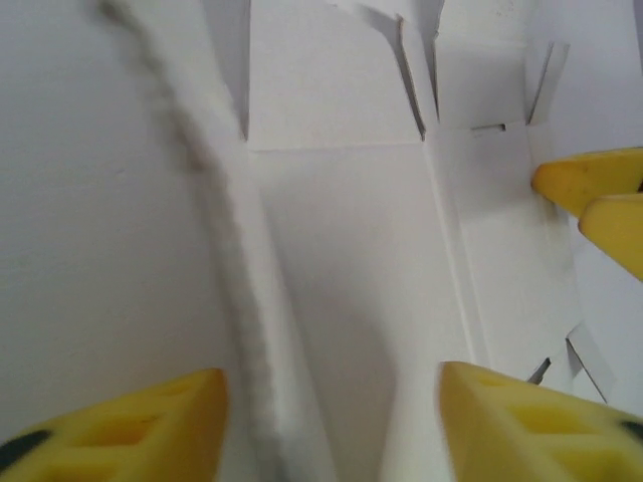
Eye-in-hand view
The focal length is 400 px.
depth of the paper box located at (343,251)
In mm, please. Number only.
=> 140
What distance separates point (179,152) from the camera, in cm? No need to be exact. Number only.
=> 10
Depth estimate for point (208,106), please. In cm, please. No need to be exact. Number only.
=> 11
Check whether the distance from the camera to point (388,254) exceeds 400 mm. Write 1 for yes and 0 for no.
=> 0
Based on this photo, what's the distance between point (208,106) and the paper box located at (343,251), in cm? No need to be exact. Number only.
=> 6
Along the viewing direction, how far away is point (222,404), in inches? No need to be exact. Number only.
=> 4
